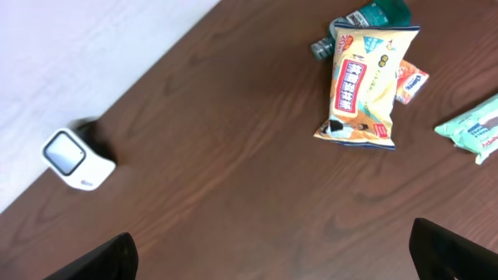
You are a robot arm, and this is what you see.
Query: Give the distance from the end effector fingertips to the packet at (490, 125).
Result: The gap from the gripper tips to the packet at (490, 125) is around 449 mm.
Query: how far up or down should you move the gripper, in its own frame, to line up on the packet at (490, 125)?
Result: The gripper's vertical error to the packet at (490, 125), expressed in its own frame, is 60 mm down.
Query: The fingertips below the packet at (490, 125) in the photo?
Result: Yes.
